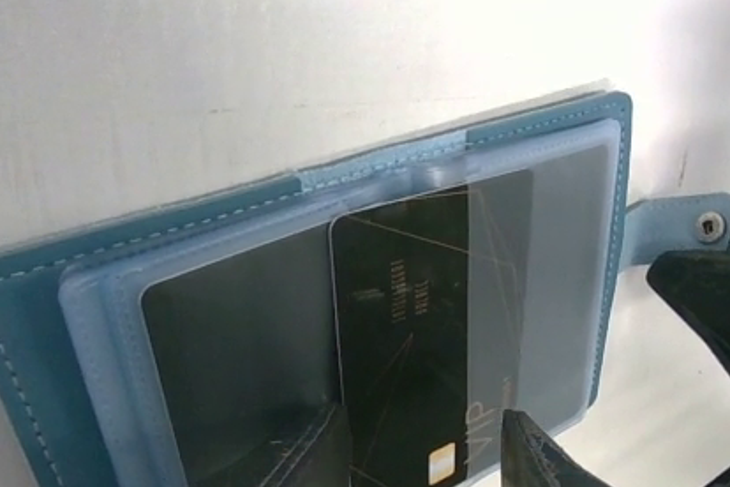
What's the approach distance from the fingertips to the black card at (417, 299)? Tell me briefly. It's 26 mm.
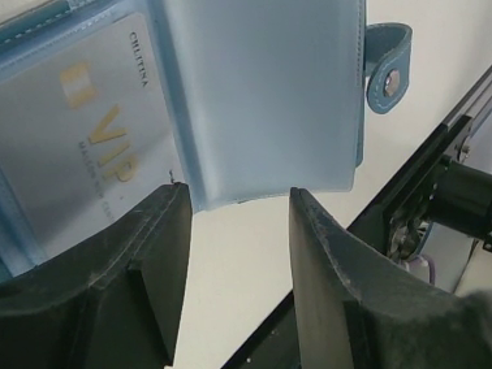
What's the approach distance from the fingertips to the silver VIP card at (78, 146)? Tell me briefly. It's 6 mm.
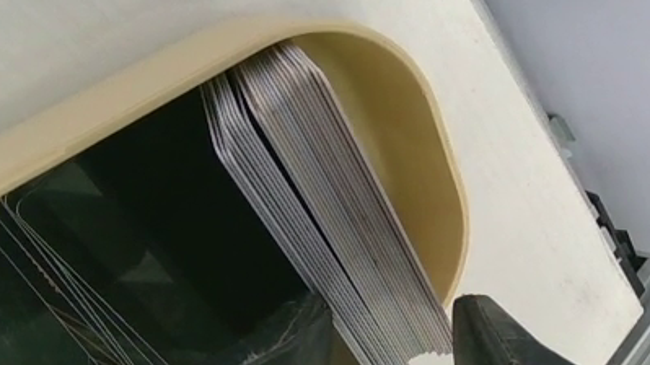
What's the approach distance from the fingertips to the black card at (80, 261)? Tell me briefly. It's 9 mm.
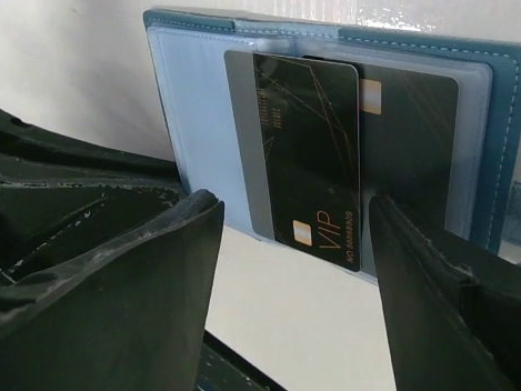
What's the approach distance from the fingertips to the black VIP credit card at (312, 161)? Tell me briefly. It's 13 mm.
